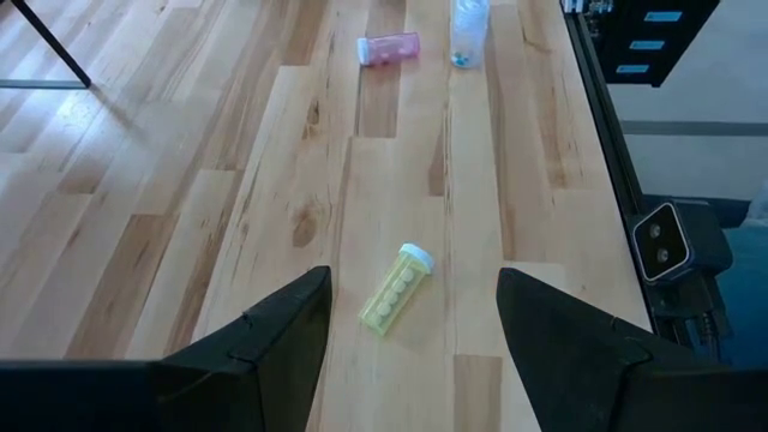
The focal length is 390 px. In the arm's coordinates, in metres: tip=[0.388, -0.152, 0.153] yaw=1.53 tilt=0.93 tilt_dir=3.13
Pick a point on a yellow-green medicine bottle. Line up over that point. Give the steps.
Yellow-green medicine bottle: at (412, 268)
Going straight down, the gripper lands at: (415, 391)
Gap right in the picture: about 0.001 m
Gap up in the picture: about 0.085 m
Picture right, in the arm's axes = (cos(yaw), sin(yaw)) = (cos(1.53), sin(1.53)) = (0.041, 0.999)
Picture up, in the arm's axes = (-sin(yaw), cos(yaw)) = (-0.999, 0.041)
Move = gap right * picture right + gap up * picture up = 0.001 * (0.041, 0.999) + 0.085 * (-0.999, 0.041) = (-0.085, 0.004) m
New position = tip + move = (0.388, -0.152) + (-0.085, 0.004) = (0.303, -0.148) m
Length of the move = sqrt((-0.085)^2 + 0.004^2) = 0.085 m
Lined up before moving (within 0.02 m)? 0.085 >= 0.02, so no
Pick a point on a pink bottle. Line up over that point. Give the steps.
Pink bottle: at (382, 49)
Going straight down, the gripper lands at: (415, 391)
Gap right in the picture: about -0.022 m
Gap up in the picture: about 0.323 m
Picture right, in the arm's axes = (cos(yaw), sin(yaw)) = (cos(1.53), sin(1.53)) = (0.041, 0.999)
Picture up, in the arm's axes = (-sin(yaw), cos(yaw)) = (-0.999, 0.041)
Move = gap right * picture right + gap up * picture up = -0.022 * (0.041, 0.999) + 0.323 * (-0.999, 0.041) = (-0.324, -0.009) m
New position = tip + move = (0.388, -0.152) + (-0.324, -0.009) = (0.064, -0.161) m
Length of the move = sqrt((-0.324)^2 + (-0.009)^2) = 0.324 m
Lined up before moving (within 0.02 m)? 0.324 >= 0.02, so no
